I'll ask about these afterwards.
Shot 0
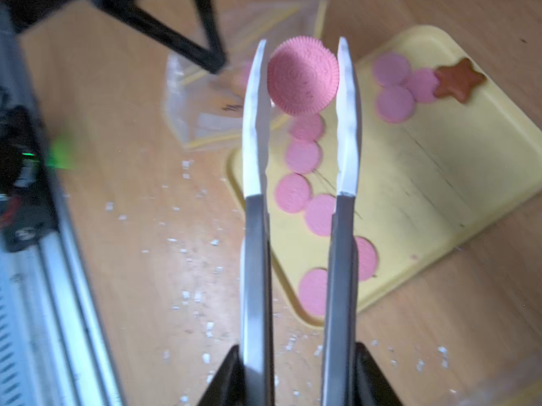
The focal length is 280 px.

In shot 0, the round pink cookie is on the right.
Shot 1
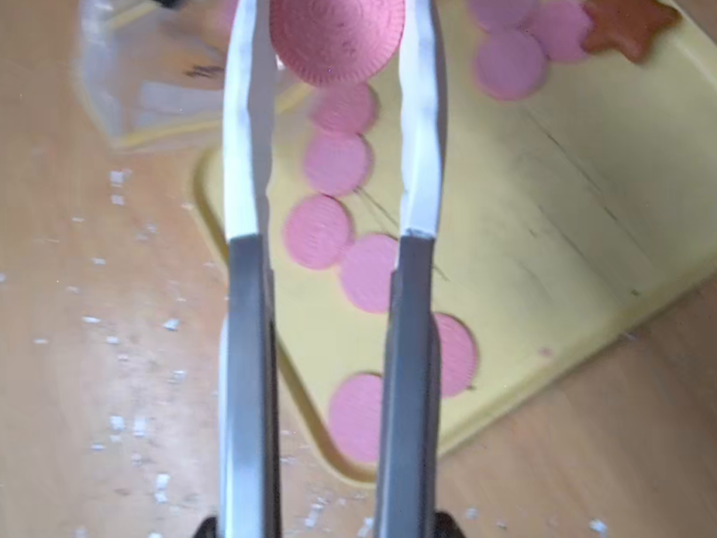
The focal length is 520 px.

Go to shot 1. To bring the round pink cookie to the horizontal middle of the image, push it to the left.
